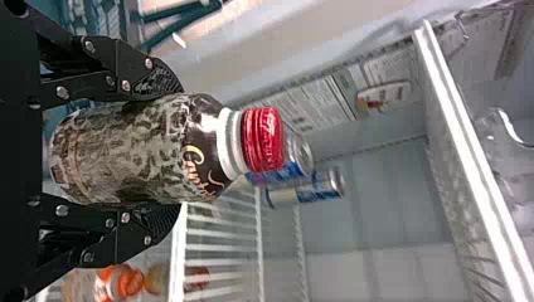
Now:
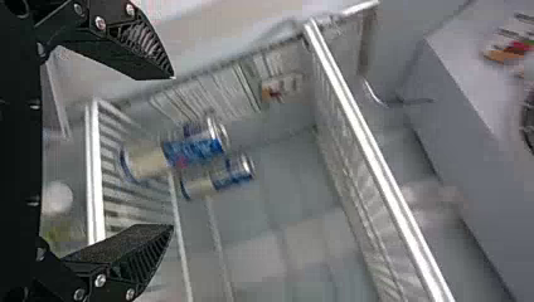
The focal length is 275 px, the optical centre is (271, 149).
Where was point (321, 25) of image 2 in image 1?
[442, 25]
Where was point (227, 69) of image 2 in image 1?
[317, 80]
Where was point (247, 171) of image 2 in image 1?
[334, 189]
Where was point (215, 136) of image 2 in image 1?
[295, 159]
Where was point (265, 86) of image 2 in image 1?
[361, 96]
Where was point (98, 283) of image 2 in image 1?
on the gripper
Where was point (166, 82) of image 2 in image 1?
[254, 93]
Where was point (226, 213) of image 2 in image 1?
[312, 220]
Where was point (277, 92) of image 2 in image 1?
[377, 102]
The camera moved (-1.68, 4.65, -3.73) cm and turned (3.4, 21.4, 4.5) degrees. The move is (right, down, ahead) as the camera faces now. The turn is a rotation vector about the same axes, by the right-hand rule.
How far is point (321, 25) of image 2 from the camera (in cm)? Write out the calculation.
Same point in image 1: (442, 25)
Lens distortion: small
With the camera's turn undone = (442, 25) rotated by (-3.4, -21.4, -4.5) degrees = (312, 52)
Disparity in y = 52 − 25 = 27 px
Pixels from centre = 52 − 149 = -97 px
Depth = (focal length × move down − pixels from centre × move ahead) / disparity = (275 × 4.65 − (-97) × (-3.73)) / 27 = (1278.75 − 361.81) / 27 = 916.94 / 27 = 34.0 cm
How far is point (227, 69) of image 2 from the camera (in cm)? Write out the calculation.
Same point in image 1: (317, 80)
Lens distortion: small
With the camera's turn undone = (317, 80) rotated by (-3.4, -21.4, -4.5) degrees = (208, 97)
Disparity in y = 97 − 69 = 28 px
Pixels from centre = 97 − 149 = -52 px
Depth = (focal length × move down − pixels from centre × move ahead) / disparity = (275 × 4.65 − (-52) × (-3.73)) / 28 = (1278.75 − 193.96) / 28 = 1084.79 / 28 = 38.7 cm
